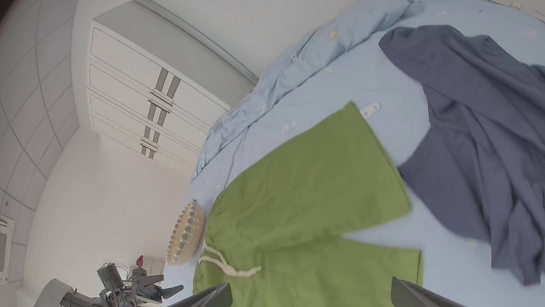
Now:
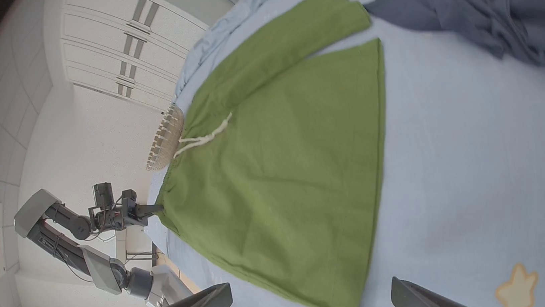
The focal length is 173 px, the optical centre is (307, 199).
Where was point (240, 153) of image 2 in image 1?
out of view
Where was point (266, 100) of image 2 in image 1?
[297, 272]
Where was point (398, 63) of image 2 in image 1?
[435, 285]
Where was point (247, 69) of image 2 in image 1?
[275, 232]
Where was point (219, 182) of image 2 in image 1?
out of view
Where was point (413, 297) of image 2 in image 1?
on the gripper
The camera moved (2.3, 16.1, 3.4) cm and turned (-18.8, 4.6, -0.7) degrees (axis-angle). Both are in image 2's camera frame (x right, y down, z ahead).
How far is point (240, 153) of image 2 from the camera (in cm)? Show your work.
Same point in image 1: out of view, so can't triangulate
Estimated depth ≈ 23.2 cm
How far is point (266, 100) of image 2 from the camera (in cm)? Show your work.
Same point in image 1: (297, 272)
Lens distortion: too large to triangulate
Estimated depth ≈ 22.1 cm
